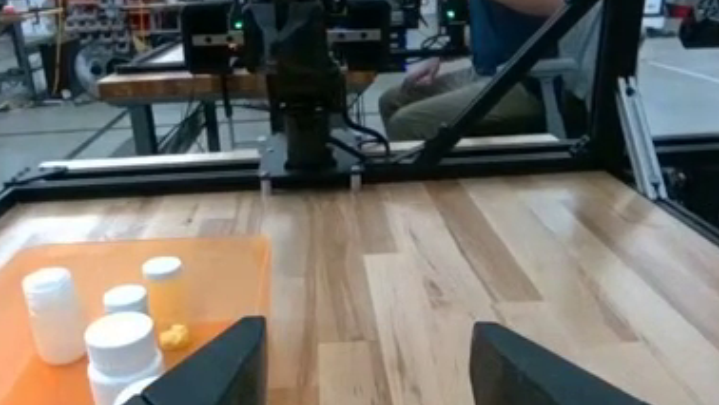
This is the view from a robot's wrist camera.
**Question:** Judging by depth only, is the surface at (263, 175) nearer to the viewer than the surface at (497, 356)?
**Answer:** nope

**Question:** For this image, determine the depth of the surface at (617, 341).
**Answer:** 0.43 meters

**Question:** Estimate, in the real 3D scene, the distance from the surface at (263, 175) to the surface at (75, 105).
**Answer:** 4.55 meters

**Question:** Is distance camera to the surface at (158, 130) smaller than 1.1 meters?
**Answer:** nope

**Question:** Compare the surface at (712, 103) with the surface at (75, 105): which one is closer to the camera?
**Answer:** the surface at (712, 103)

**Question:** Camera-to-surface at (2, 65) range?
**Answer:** 4.66 meters

